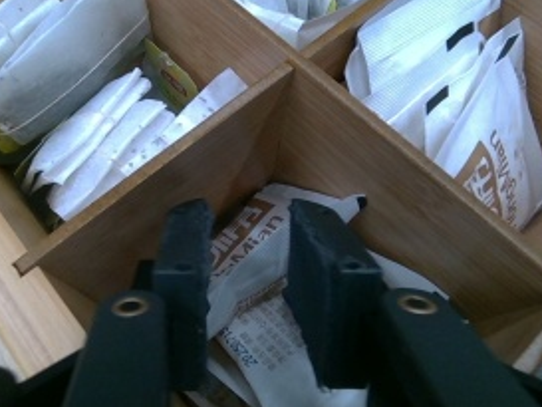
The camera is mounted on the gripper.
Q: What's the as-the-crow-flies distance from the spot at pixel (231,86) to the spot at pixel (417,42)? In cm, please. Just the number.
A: 4.7
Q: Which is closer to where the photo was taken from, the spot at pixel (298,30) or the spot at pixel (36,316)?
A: spot at pixel (36,316)
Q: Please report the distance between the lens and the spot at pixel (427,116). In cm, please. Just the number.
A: 10.9
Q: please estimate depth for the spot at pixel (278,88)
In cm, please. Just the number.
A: 9.8
